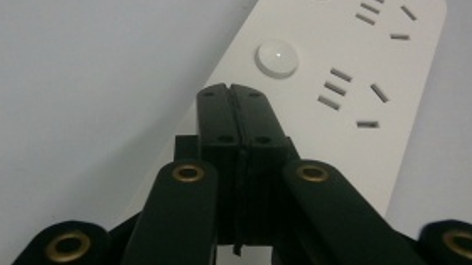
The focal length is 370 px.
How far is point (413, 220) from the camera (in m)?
0.138
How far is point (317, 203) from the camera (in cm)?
6.6
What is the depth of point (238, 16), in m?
0.172
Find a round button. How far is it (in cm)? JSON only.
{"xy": [278, 59], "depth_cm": 12.3}
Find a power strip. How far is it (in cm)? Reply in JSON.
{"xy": [353, 58], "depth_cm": 12.8}
